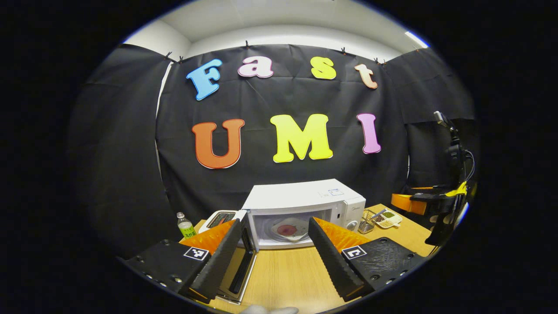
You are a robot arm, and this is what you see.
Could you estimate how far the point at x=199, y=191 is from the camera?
0.657 m.
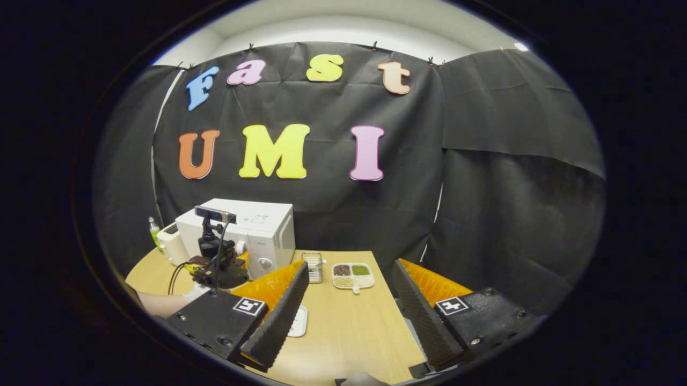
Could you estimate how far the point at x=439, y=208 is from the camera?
0.825 m.
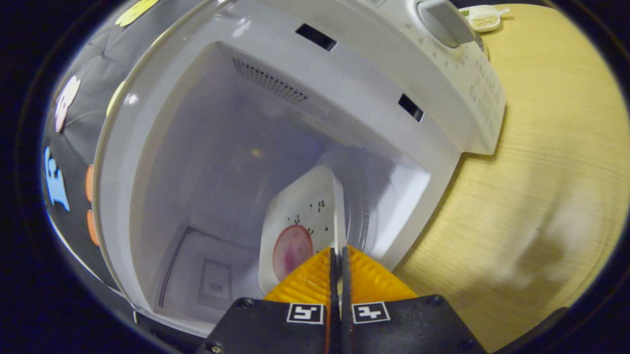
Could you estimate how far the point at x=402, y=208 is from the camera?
0.156 m.
